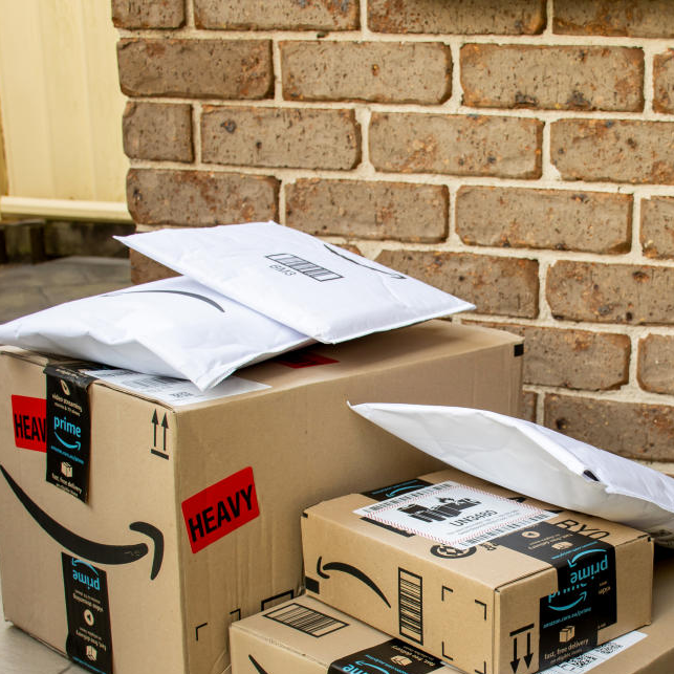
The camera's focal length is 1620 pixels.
<question>What's the camera depth reading for the shipping address label at pixel 454,514, in m? Digits only.</question>
<answer>1.36</answer>
<question>Length of the shipping address label at pixel 454,514 (longest side), in m? Digits only.</question>
<answer>0.17</answer>
